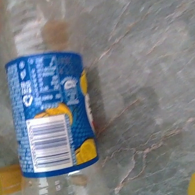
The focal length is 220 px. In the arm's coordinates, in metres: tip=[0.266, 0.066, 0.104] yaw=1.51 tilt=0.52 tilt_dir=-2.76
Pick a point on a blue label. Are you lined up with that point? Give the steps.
Blue label: at (52, 114)
Spot straight below the gripper: (120, 144)
Offset right in the image ≈ -0.035 m
Offset up in the image ≈ 0.028 m
Image right, in the arm's axes = (cos(yaw), sin(yaw)) = (cos(1.51), sin(1.51)) = (0.061, 0.998)
Image up, in the arm's axes = (-sin(yaw), cos(yaw)) = (-0.998, 0.061)
Move = offset right × image right + offset up × image up = -0.035 × (0.061, 0.998) + 0.028 × (-0.998, 0.061) = (-0.030, -0.033) m
Target = tip + move = (0.266, 0.066) + (-0.030, -0.033) = (0.236, 0.033) m
Distance to move = √((-0.030)² + (-0.033)²) = 0.045 m
Lined up (within 0.02 m)? 0.045 ≥ 0.02, so no
